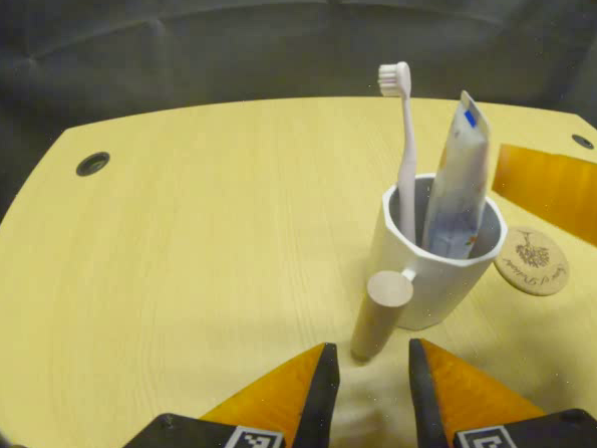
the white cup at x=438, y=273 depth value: 17.2 centimeters
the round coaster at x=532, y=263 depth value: 27.3 centimeters
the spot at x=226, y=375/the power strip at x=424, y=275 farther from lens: no power strip visible
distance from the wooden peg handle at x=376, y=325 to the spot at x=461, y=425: 9.3 centimeters
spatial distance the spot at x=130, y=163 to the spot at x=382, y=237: 38.0 centimeters
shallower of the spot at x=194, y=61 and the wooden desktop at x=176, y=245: the wooden desktop at x=176, y=245
